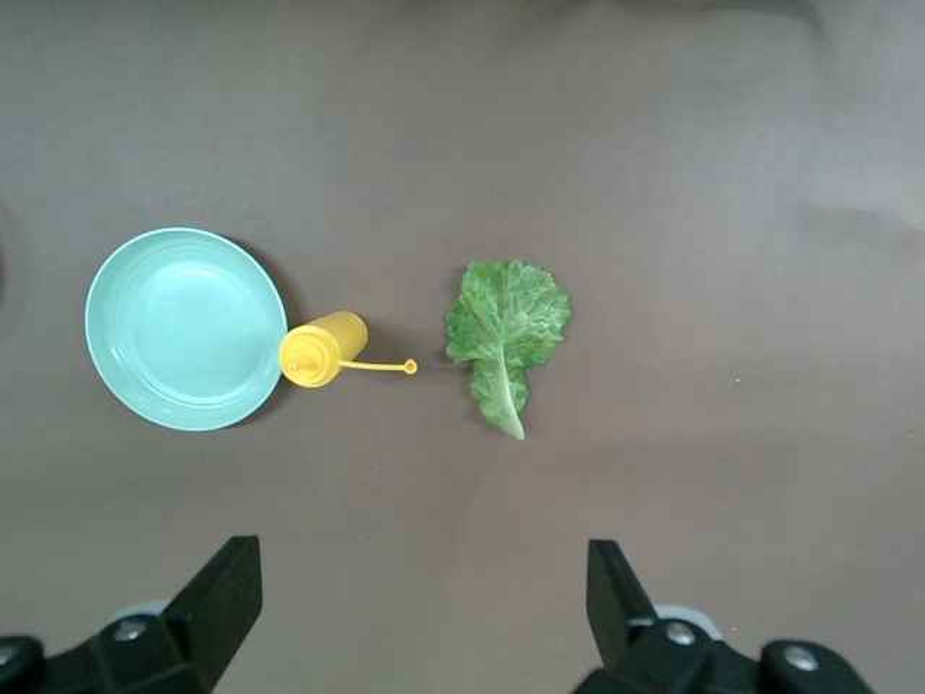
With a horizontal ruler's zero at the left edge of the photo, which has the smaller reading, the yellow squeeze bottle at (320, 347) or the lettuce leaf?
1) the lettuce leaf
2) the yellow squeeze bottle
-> 2
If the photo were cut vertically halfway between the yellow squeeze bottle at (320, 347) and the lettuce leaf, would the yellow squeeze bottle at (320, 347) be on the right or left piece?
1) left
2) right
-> 1
